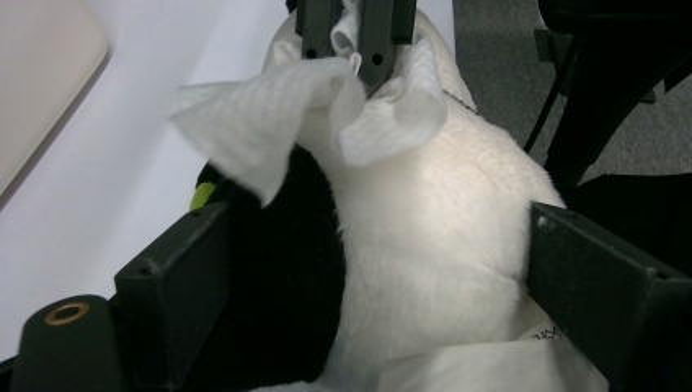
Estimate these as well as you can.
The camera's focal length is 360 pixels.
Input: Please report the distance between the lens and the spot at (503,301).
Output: 83 mm
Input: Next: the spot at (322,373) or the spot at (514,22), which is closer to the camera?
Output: The spot at (322,373)
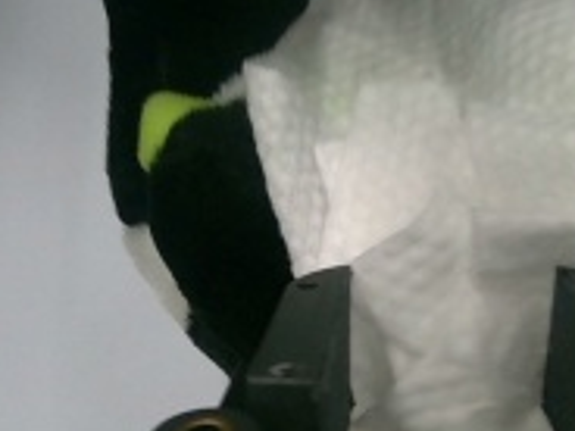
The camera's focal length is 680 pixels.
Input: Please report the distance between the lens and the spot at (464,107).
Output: 93 mm
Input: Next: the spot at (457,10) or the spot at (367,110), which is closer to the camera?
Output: The spot at (367,110)
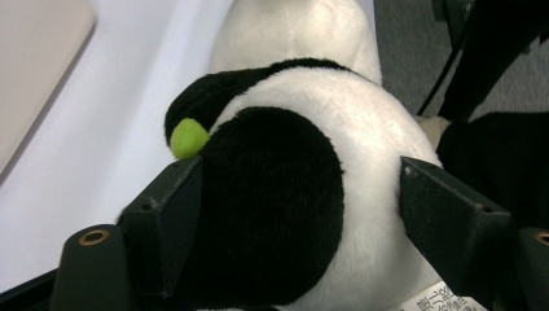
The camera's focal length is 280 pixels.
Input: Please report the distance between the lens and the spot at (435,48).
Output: 1181 mm
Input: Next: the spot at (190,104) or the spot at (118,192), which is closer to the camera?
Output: The spot at (190,104)
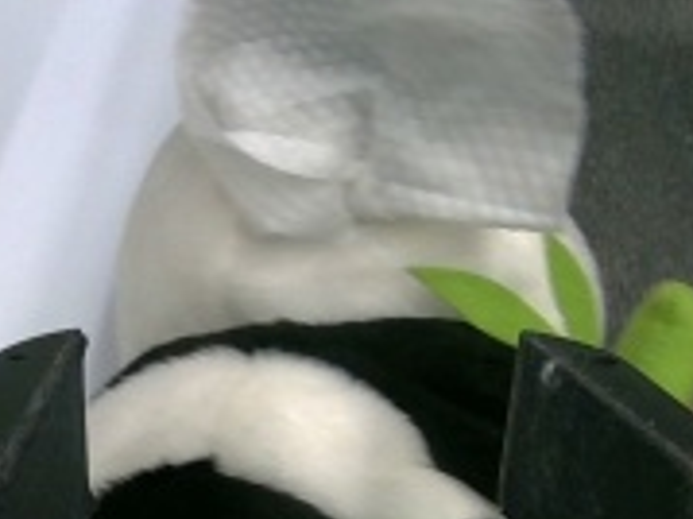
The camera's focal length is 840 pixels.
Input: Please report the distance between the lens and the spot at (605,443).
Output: 83 mm
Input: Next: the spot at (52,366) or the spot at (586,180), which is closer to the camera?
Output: The spot at (52,366)
